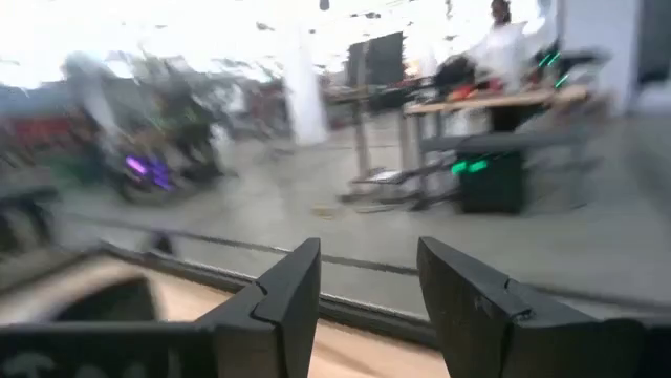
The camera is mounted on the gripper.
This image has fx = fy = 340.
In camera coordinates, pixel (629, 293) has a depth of 1.52 metres.
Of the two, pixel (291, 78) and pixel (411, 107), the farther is pixel (291, 78).
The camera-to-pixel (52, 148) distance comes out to 4.50 metres.
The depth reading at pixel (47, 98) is 4.36 metres.
